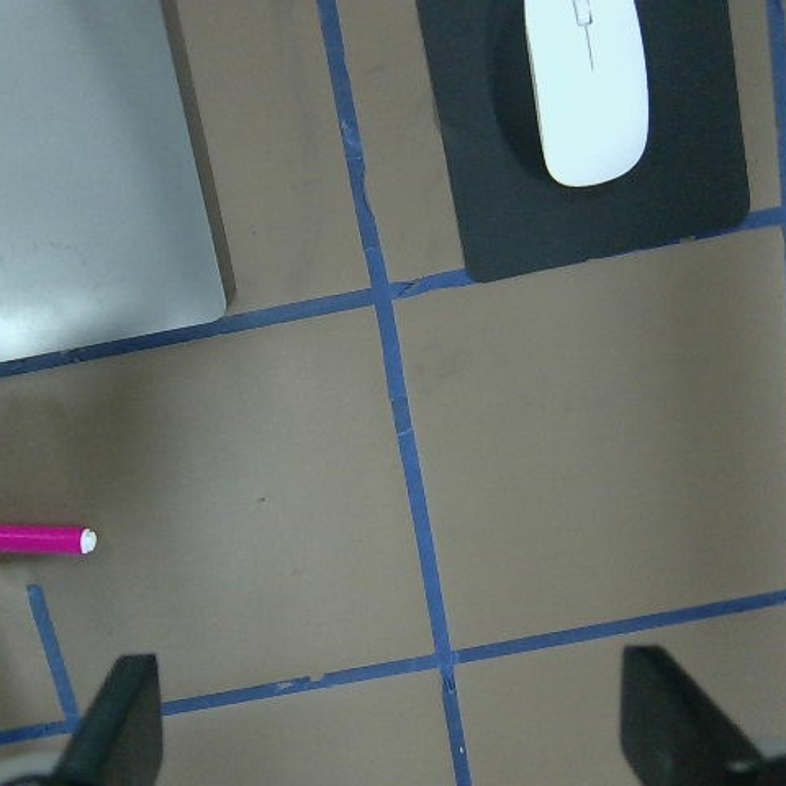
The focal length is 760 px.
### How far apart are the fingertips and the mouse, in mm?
345 mm, roughly.

